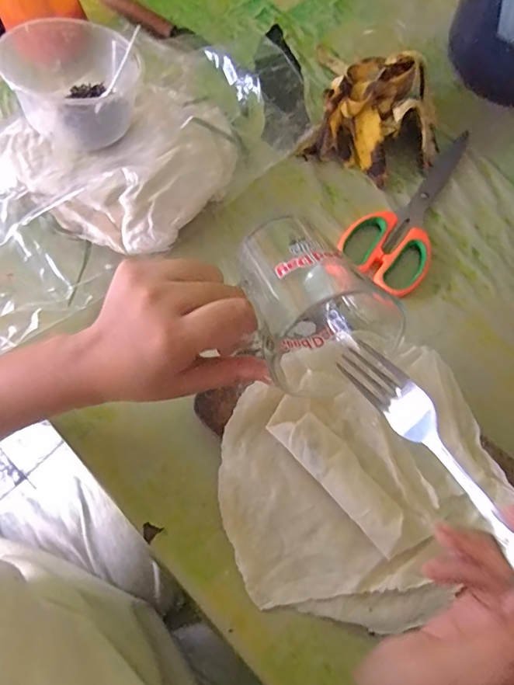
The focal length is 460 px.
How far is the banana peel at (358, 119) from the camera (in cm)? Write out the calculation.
Endpoints: (297, 150), (437, 150)
True size ~ 13.3 cm
Apparent size = 437 - 297 = 140 px
Distance = focal length * true size / apparent size = 460 * 13.3 / 140 = 43.7 cm
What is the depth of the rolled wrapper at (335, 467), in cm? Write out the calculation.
Endpoints: (280, 403), (401, 534)
True size ~ 12.4 cm
Apparent size = sqrt((401 - 280)**2 + (534 - 403)**2) = 178 px
Distance = focal length * true size / apparent size = 460 * 12.4 / 178 = 32.0 cm
